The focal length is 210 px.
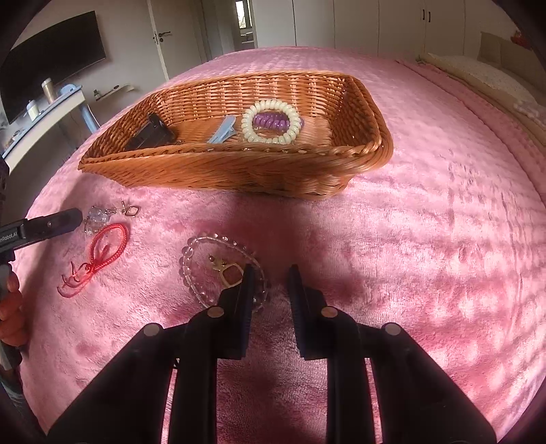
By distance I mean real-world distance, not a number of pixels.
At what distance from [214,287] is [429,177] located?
22.3 centimetres

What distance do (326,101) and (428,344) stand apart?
0.263m

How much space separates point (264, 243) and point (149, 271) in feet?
0.286

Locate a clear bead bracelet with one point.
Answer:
[204,269]

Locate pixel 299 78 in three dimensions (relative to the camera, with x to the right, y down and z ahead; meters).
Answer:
(0.034, -0.179, 0.216)

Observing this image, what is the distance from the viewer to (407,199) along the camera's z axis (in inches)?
6.12

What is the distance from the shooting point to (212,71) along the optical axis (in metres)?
0.571

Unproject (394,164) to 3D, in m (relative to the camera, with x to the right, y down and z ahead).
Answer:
(0.125, -0.059, 0.184)

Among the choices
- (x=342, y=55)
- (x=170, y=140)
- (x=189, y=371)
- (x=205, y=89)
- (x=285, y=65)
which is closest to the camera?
(x=189, y=371)

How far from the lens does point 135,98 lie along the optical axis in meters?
1.409

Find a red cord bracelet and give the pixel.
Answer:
(105, 246)

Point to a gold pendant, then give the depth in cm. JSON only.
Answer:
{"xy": [228, 271], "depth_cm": 12.9}

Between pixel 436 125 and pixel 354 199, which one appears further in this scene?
pixel 436 125

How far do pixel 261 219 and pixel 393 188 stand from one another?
0.393 feet

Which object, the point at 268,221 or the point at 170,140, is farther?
the point at 170,140

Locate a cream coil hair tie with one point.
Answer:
[271,121]

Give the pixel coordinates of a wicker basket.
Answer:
[238, 167]

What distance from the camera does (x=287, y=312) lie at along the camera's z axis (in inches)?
4.36

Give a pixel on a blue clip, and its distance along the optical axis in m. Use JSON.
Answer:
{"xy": [222, 128], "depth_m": 0.187}

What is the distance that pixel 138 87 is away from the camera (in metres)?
1.387

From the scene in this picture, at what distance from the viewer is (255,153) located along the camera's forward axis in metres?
0.105

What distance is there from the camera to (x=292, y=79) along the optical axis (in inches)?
8.58

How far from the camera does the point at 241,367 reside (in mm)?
92
